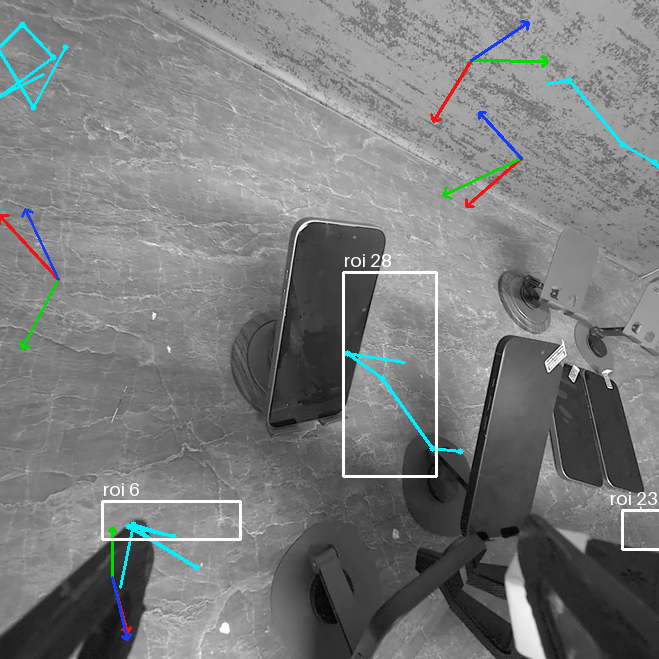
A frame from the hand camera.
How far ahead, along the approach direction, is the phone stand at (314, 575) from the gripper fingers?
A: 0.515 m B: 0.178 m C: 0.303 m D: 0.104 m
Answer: D: 0.104 m
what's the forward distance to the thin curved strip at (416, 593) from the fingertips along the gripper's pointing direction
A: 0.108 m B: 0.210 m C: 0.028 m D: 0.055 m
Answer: C: 0.028 m
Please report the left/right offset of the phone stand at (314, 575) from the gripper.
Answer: left 0.014 m
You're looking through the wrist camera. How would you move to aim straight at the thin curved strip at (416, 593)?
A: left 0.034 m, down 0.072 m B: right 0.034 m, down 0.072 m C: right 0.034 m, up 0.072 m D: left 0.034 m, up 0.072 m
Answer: B: right 0.034 m, down 0.072 m
